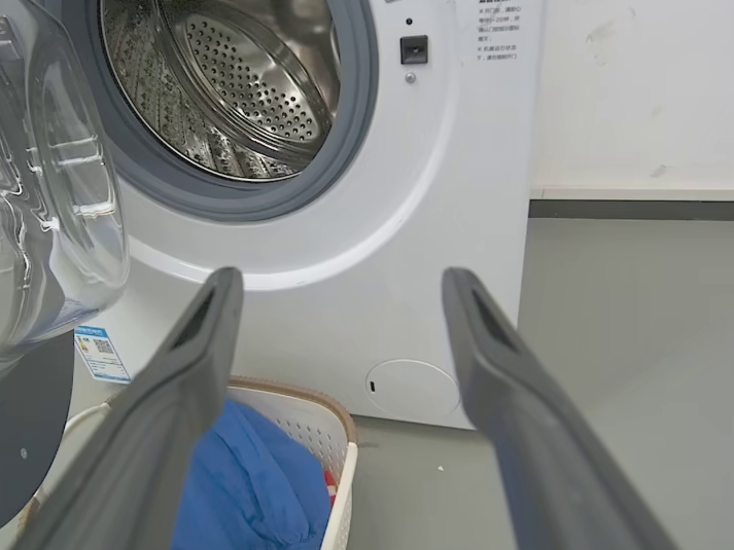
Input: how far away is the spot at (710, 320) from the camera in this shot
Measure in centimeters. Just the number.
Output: 82.0
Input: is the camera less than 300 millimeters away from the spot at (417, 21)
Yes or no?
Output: No
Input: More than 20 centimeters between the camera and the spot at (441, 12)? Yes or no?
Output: Yes
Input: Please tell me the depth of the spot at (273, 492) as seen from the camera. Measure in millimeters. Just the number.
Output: 505
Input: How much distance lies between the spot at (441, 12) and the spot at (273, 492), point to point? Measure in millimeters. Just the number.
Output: 462
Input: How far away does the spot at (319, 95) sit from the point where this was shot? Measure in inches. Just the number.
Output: 32.6
